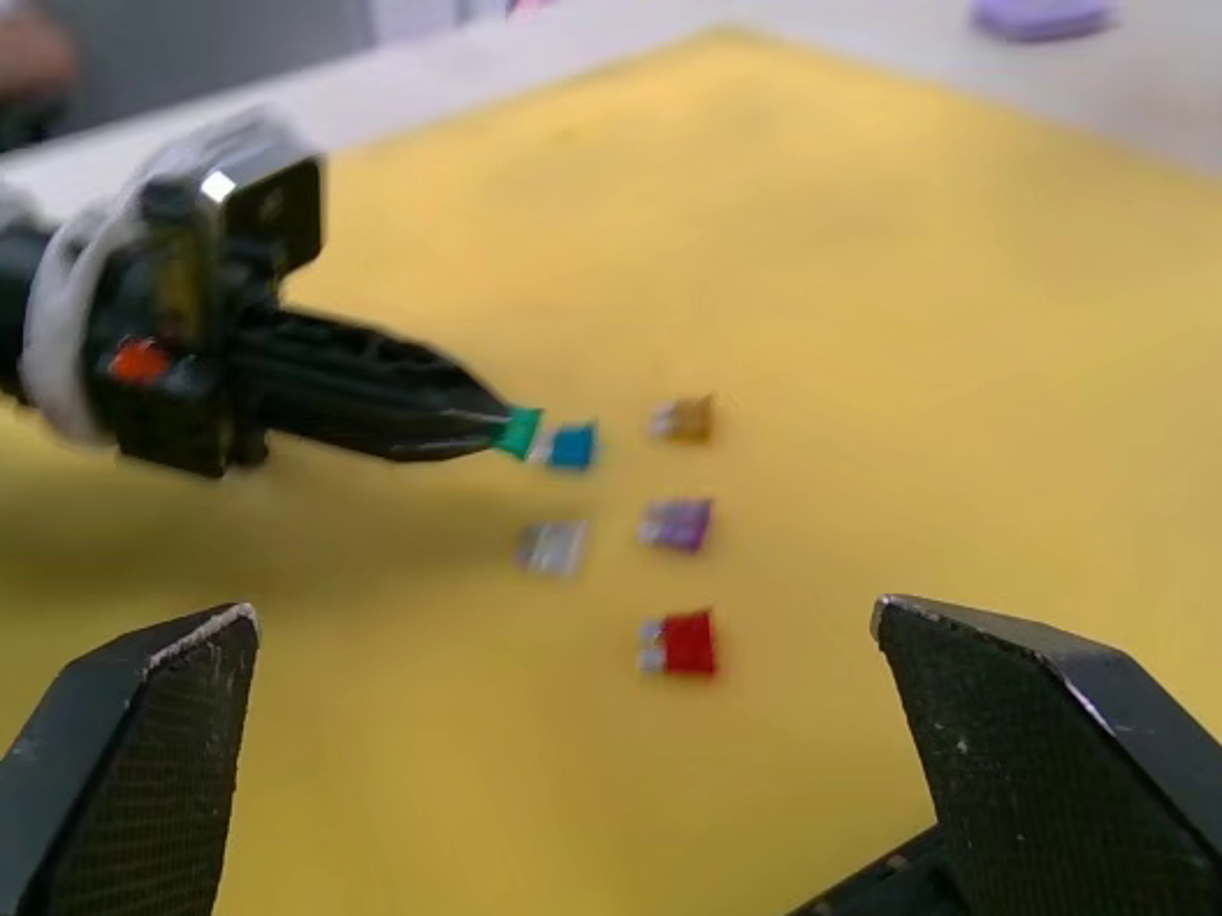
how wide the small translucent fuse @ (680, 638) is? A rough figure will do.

2 centimeters

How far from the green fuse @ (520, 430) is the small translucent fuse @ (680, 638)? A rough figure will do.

7 centimeters

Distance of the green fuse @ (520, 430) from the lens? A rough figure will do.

26 centimeters

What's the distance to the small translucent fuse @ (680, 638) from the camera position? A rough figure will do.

23 centimeters

